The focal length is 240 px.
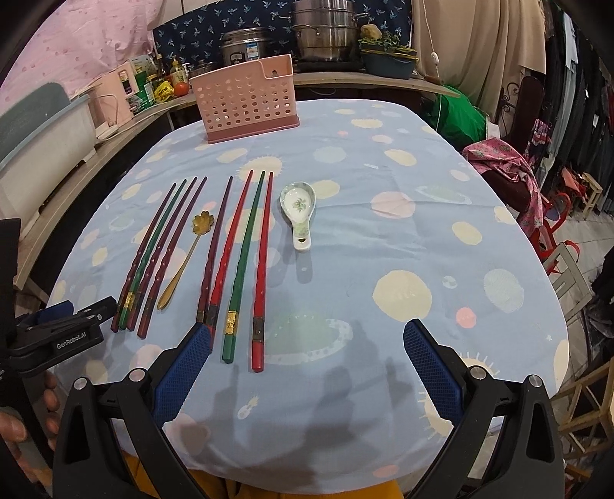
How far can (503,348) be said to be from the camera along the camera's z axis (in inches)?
5.16

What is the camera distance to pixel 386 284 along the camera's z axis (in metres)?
0.181

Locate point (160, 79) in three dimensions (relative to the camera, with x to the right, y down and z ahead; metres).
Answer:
(-0.732, -0.881, 0.745)

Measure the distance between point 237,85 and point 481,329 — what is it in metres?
0.473

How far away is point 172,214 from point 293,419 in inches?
10.48

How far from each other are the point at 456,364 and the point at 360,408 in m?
0.081

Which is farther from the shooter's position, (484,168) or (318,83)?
(484,168)

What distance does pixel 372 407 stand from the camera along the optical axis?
126 millimetres

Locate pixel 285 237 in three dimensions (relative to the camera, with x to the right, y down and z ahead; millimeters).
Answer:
(-21, -20, 222)

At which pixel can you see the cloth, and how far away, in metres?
(384, 269), 0.190 metres

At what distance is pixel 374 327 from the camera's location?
160mm

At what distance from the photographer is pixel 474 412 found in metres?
0.045

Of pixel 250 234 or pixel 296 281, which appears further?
pixel 250 234

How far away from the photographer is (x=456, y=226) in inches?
8.34

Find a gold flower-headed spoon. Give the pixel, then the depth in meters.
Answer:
[184,261], 0.216 meters

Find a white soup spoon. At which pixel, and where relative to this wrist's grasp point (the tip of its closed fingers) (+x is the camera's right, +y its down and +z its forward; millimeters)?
[297,209], offset (-12, -86, 111)

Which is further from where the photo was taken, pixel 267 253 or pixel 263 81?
pixel 263 81

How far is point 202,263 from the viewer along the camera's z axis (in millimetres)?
212

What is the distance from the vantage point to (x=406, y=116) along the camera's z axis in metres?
0.428

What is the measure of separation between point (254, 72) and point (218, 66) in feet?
3.171
